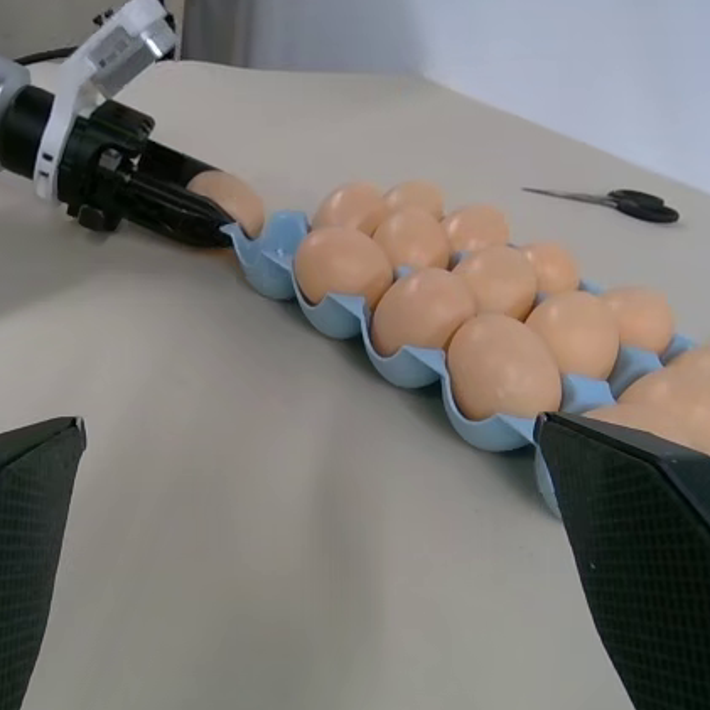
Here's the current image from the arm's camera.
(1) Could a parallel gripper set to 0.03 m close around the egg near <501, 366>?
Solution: Nope.
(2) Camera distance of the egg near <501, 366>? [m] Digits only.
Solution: 0.268
